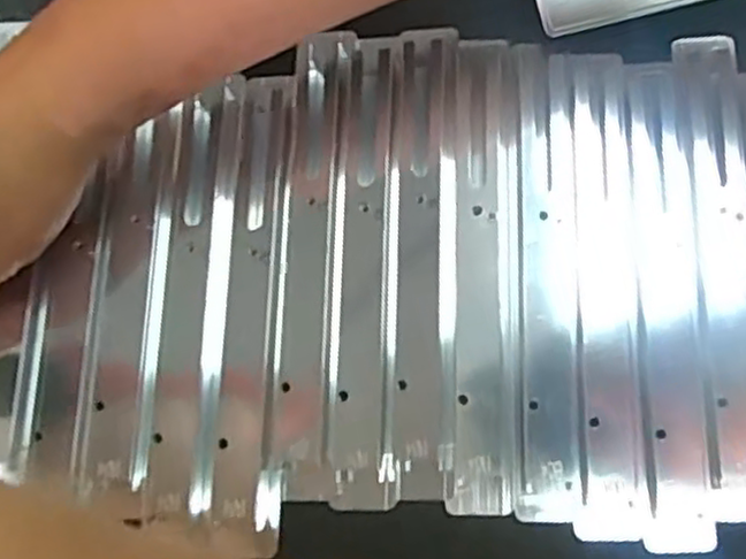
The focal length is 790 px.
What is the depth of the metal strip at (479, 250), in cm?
33.7
